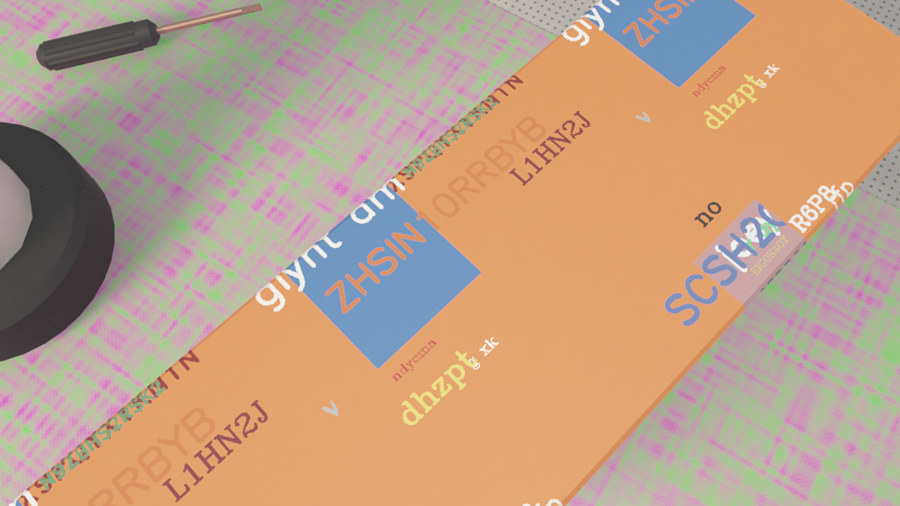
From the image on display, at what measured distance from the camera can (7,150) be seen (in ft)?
1.102

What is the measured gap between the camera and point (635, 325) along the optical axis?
0.402ft

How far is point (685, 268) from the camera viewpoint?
0.414 feet

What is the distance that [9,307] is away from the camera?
0.308 m

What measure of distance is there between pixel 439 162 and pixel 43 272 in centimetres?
24.4

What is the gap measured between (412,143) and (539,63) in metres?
0.237

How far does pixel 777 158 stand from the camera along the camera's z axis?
0.134 metres

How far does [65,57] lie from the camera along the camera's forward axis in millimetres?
384

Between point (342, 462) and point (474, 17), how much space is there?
0.330 metres

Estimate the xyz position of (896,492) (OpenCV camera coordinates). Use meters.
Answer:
(0.181, 0.097, 0.311)

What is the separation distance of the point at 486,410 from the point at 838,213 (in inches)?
11.87

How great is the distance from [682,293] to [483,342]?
1.32 inches

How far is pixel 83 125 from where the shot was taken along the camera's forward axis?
38.1cm

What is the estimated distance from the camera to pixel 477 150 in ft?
0.443

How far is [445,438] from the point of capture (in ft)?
0.381

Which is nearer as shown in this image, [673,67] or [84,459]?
[84,459]

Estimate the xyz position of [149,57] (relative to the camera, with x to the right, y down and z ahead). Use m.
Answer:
(-0.155, -0.101, 0.397)

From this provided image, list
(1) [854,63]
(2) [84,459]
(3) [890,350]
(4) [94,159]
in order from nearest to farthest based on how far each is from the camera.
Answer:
(2) [84,459] → (1) [854,63] → (3) [890,350] → (4) [94,159]

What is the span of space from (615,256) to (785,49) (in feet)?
0.178

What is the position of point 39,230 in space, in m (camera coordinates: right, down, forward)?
(-0.172, -0.009, 0.321)

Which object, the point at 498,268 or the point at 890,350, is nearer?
the point at 498,268

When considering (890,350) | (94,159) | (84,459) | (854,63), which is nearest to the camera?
(84,459)

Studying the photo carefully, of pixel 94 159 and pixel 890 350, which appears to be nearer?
pixel 890 350
